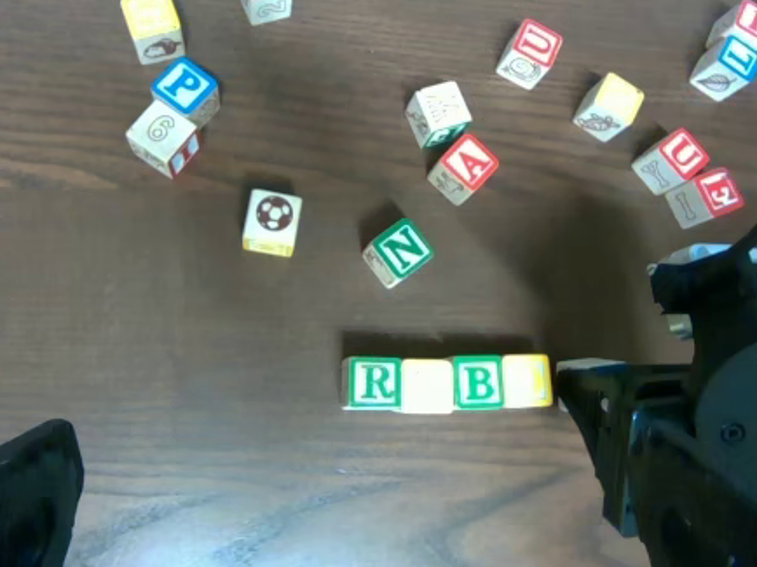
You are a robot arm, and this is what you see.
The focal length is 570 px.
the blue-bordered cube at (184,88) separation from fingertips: 11.6 in.
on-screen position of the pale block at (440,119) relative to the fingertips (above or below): Above.
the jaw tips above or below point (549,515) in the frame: Above.
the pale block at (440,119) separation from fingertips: 11.8 in.
